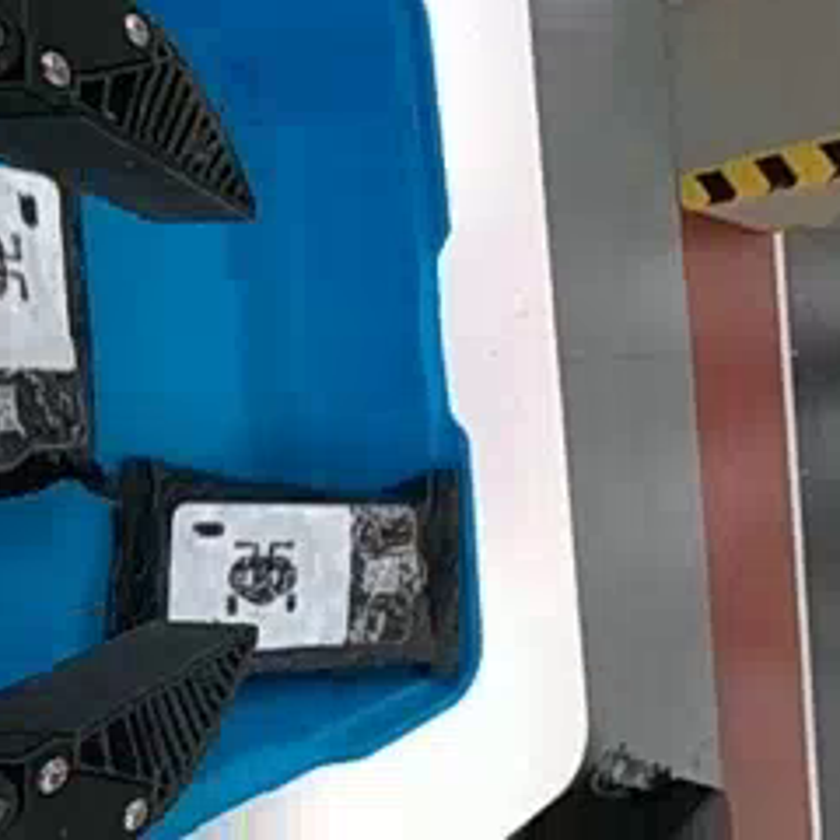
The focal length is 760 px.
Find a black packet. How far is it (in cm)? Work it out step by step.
Position in the image: (320, 568)
Edge pixels: (115, 561), (461, 576)
Size in the image = sqrt((461 - 115)^2 + (576 - 561)^2) = 346 px
True size ≈ 13.5 cm
Depth = focal length * true size / size in the image = 760 * 13.5 / 346 = 29.7 cm
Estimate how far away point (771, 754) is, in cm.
273.4
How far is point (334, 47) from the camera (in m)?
0.338
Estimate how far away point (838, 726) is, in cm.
330.4
